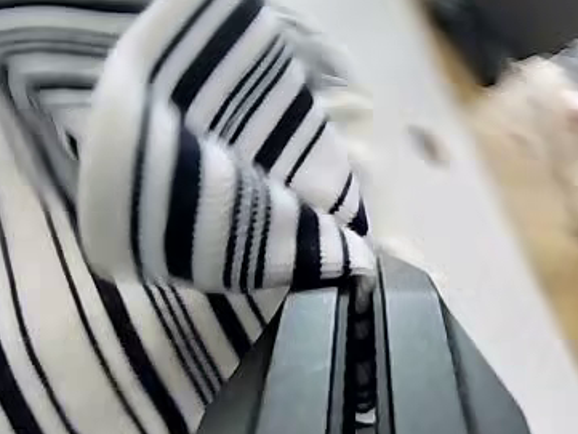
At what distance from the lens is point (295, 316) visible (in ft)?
0.241

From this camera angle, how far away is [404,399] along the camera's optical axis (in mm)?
60

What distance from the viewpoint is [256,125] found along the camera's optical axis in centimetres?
10.0

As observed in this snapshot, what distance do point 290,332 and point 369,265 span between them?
0.022 meters

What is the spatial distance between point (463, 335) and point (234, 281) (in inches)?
1.47

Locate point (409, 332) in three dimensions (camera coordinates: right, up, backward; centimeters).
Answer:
(1.7, -1.7, -6.8)

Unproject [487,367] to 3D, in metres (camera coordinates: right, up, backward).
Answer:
(0.028, -0.021, -0.064)

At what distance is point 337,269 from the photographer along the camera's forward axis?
83 mm

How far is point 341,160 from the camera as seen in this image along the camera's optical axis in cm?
11.3

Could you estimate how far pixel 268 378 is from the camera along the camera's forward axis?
0.215 ft

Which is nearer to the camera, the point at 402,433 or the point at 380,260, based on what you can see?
the point at 402,433

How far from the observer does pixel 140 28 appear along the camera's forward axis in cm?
8.2

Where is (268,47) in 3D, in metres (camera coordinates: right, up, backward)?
(-0.004, 0.033, -0.098)

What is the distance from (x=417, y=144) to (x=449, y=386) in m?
0.385

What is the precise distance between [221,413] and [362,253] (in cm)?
3.8

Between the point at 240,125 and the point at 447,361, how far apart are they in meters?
0.058

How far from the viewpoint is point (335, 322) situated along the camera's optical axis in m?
0.072

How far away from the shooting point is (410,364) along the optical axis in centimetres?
6.4

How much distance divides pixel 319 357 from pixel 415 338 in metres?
0.014
